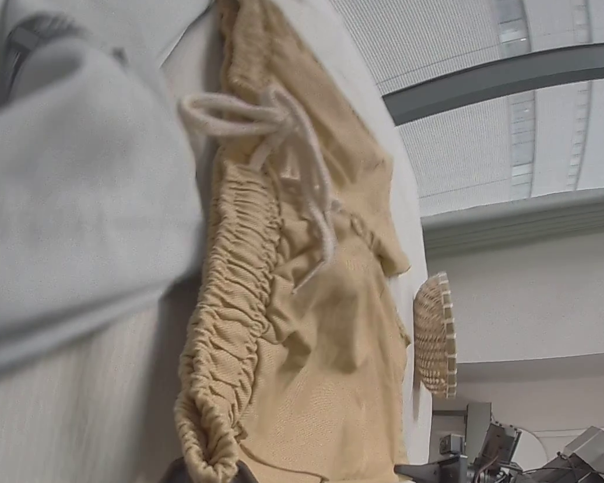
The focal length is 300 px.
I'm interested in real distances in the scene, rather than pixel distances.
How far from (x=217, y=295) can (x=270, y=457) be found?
0.293ft

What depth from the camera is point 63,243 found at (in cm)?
5.4

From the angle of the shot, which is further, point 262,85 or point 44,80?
point 262,85

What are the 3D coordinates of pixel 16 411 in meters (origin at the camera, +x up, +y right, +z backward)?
(-0.040, -0.067, -0.043)

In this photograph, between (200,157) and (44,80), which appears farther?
(200,157)

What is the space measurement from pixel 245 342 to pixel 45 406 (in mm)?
70

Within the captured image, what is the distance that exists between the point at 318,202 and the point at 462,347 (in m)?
2.177

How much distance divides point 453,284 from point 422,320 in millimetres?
1727

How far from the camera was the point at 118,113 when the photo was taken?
6.9 centimetres

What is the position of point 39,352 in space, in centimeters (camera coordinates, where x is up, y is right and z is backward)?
(-2.6, -6.4, -5.2)

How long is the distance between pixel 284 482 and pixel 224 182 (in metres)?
0.151

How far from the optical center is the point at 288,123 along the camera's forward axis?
0.148m

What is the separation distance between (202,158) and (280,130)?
4.1 cm

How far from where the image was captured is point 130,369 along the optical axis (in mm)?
77

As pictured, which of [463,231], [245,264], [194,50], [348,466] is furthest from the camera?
[463,231]

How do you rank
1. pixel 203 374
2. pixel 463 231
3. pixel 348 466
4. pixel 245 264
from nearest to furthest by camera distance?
pixel 203 374 < pixel 245 264 < pixel 348 466 < pixel 463 231

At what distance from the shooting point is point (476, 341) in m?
1.898

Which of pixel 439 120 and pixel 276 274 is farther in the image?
pixel 439 120

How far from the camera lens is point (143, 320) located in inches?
3.36

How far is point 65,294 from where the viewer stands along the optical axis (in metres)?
0.054

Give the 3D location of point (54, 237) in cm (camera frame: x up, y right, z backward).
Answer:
(0.3, -5.2, -5.1)

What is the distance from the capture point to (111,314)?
73 millimetres

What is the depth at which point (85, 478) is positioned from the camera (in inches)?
2.07
